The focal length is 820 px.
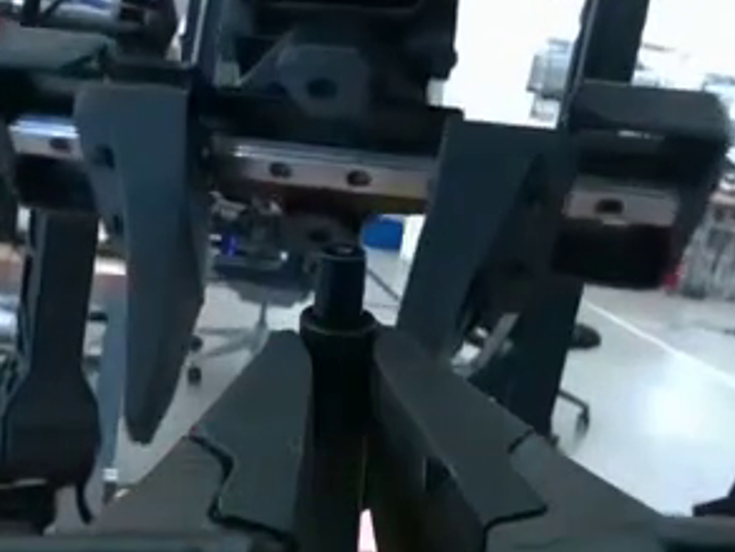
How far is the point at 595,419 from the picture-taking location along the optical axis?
144.17 inches

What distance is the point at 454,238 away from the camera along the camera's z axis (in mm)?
193

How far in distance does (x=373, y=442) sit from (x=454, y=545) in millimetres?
25

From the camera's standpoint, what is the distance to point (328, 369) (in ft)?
0.341

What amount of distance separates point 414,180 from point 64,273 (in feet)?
1.380

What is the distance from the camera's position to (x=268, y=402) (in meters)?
0.083

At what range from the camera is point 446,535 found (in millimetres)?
77

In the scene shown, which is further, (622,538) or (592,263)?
(592,263)

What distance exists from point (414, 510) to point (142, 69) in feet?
0.514

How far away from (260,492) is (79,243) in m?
0.533

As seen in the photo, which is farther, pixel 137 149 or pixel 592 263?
pixel 592 263

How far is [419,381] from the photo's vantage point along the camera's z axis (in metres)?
0.091

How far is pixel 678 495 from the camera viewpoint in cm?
313.0

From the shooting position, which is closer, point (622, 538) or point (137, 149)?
point (622, 538)

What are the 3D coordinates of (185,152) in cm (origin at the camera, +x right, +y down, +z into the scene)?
(-4.3, -2.9, 18.8)

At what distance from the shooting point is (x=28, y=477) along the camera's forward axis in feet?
1.854

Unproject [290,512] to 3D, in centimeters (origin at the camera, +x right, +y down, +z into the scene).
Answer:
(-0.6, 1.8, 6.3)
